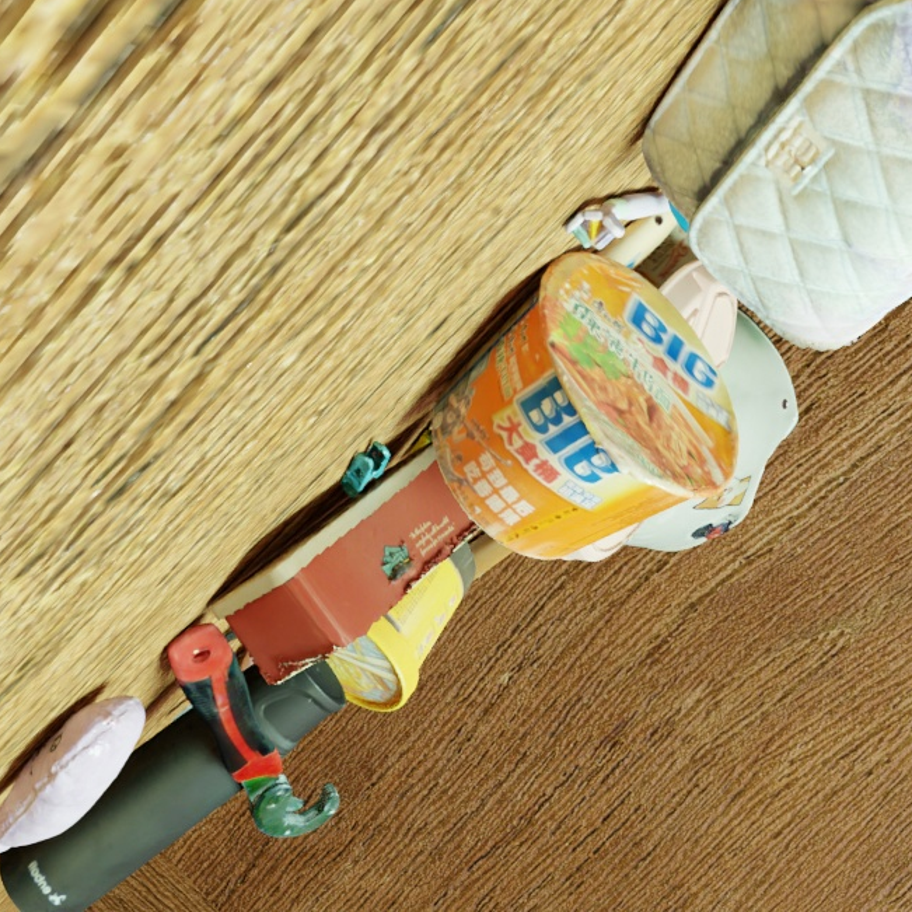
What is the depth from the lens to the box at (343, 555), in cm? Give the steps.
Edges: (245, 651), (454, 499)
Physical size across the view ≈ 14.9 cm
Size in the image = √((454 - 245)² + (651 - 499)²) = 258 px
Focal length ≈ 1290 px
Distance = focal length × physical size / size in the image = 1290 × 14.9 / 258 = 74.5 cm
